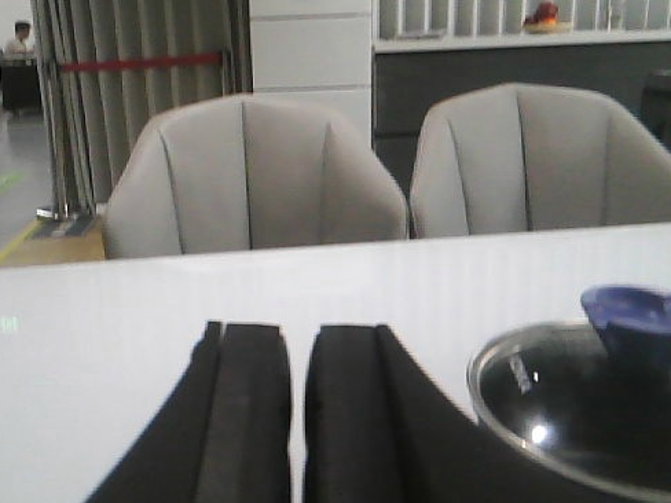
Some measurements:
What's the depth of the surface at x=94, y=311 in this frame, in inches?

Roughly 28.2 in

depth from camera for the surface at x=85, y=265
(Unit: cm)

Roughly 84.4 cm

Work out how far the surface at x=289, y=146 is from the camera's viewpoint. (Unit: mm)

Roughly 1179 mm

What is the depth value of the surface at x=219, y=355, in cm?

Roughly 10.0 cm

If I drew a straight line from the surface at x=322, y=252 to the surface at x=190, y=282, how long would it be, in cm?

Roughly 18.5 cm

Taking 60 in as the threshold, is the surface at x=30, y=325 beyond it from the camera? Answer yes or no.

No

